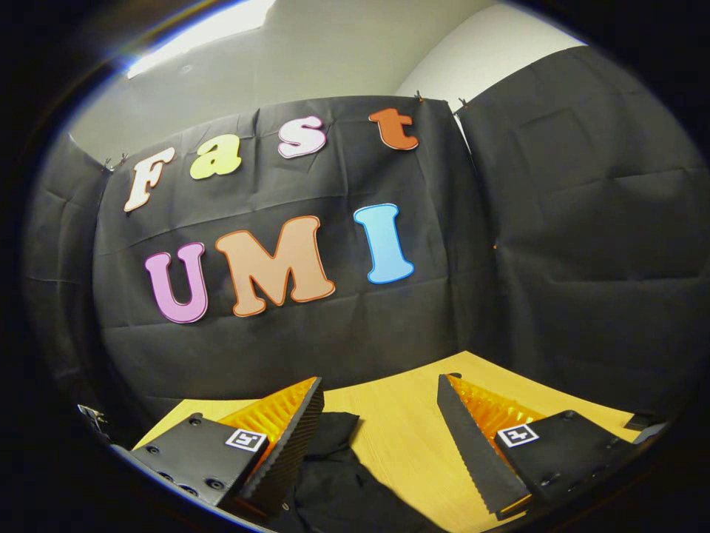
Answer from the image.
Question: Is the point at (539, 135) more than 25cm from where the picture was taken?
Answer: Yes

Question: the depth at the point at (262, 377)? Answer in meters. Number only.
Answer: 0.700

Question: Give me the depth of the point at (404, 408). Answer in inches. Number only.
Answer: 20.1

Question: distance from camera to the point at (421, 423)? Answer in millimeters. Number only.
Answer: 423

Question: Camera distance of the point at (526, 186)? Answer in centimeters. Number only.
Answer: 73.0

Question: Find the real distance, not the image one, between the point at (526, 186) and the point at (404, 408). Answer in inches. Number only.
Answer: 37.9

